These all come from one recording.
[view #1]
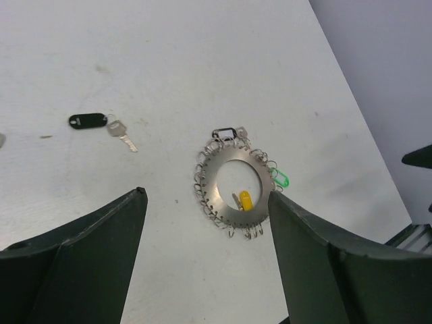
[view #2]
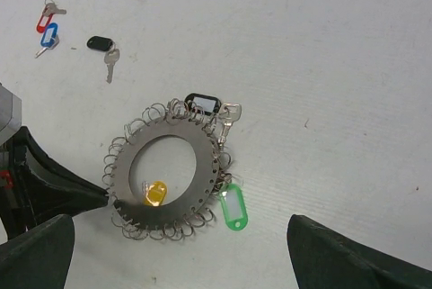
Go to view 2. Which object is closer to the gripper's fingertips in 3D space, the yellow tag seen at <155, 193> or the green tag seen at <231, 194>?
The green tag

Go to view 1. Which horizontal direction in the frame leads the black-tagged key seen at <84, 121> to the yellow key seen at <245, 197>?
Right

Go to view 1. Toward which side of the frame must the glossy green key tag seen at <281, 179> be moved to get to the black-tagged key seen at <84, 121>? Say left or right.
Left

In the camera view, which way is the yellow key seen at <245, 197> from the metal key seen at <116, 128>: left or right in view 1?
Right

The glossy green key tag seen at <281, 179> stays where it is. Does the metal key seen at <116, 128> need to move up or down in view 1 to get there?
Down

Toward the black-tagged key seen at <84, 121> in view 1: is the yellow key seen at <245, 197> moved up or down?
Up

